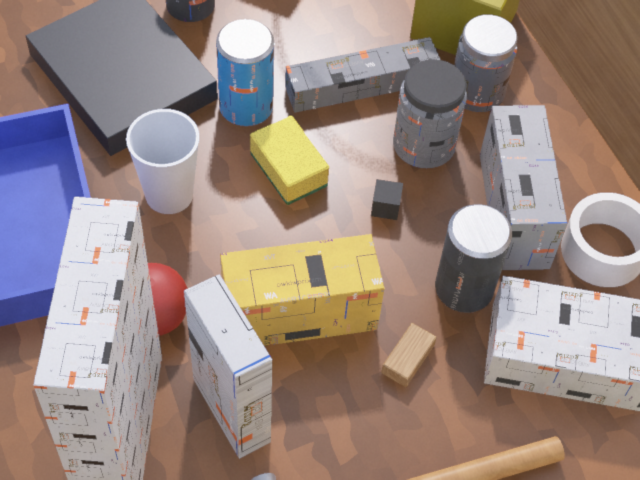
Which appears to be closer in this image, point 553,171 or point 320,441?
point 320,441

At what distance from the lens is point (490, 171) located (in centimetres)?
137.9

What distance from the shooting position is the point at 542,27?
1.85 metres

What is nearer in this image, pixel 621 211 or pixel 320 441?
pixel 320 441

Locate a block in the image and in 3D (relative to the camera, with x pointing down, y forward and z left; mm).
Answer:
(408, 354), at (121, 1270, -93)

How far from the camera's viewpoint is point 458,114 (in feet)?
4.44

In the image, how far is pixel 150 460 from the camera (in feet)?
3.99

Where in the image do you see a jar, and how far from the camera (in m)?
(486, 60), 1.394 m

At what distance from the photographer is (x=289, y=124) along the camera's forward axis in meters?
1.41

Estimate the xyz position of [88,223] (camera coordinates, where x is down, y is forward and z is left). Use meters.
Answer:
(-0.014, 1.018, 0.195)

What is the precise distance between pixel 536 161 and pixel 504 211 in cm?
6.7

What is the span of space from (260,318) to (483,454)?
0.27 metres

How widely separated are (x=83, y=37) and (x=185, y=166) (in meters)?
0.28

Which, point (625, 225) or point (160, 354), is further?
point (625, 225)

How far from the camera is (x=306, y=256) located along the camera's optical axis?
124.9 centimetres

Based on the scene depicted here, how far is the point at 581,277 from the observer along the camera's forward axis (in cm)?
135.2

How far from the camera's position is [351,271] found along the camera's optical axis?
1.24 metres

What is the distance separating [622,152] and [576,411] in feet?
1.94

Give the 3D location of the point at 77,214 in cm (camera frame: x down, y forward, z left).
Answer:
(-2.2, 102.3, 20.6)
